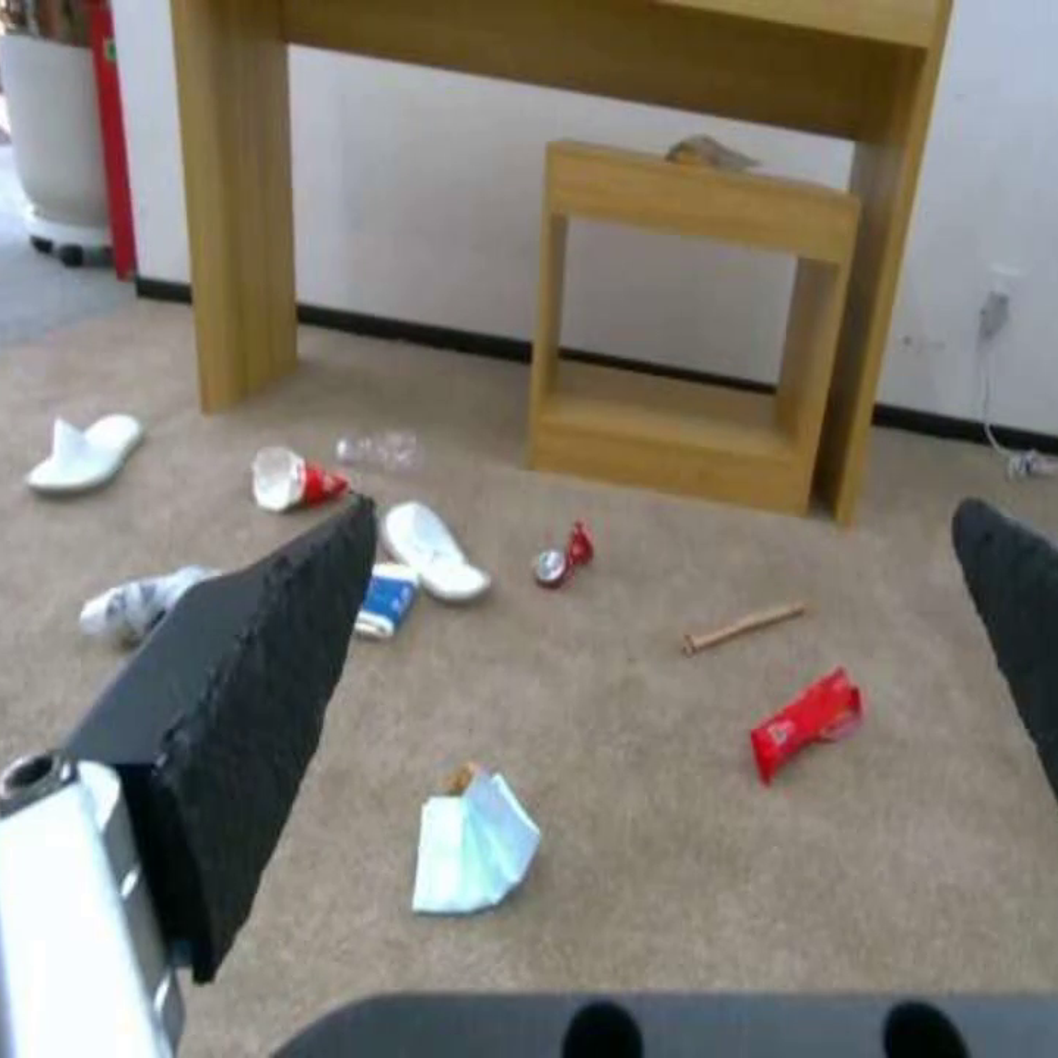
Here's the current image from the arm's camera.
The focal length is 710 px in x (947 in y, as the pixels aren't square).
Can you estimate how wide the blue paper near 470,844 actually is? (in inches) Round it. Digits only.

5

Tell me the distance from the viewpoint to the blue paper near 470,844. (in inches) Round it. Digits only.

27

